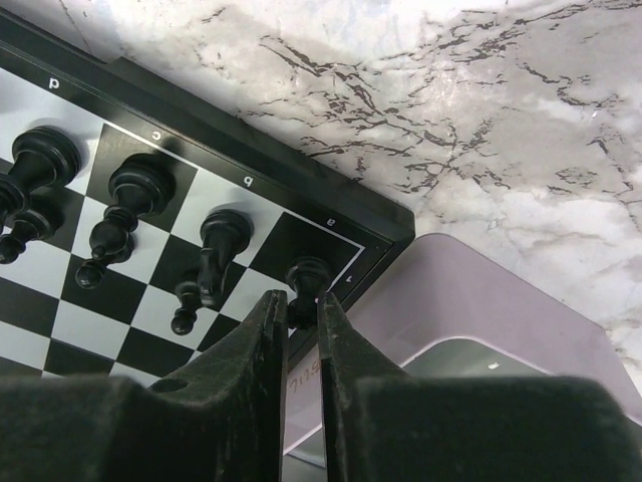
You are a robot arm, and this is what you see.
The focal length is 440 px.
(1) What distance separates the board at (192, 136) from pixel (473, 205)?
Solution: 4.1 inches
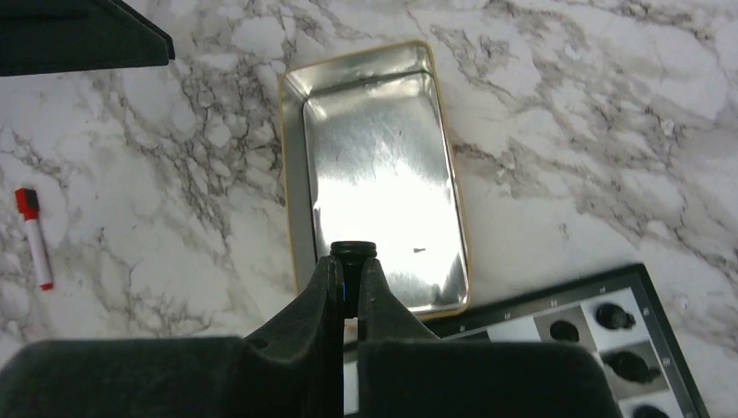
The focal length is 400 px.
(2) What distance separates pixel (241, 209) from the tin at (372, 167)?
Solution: 4.7 inches
